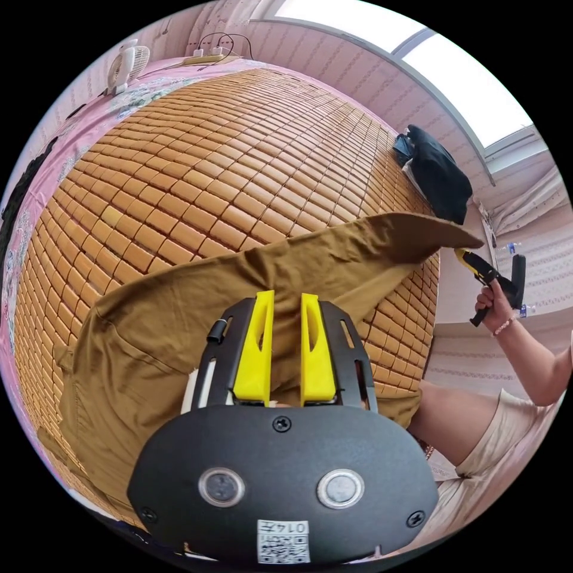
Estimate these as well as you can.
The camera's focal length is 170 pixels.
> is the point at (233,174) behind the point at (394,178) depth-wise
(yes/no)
No
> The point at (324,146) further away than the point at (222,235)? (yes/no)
Yes
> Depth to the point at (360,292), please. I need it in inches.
10.0
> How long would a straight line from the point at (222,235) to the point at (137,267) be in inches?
4.7
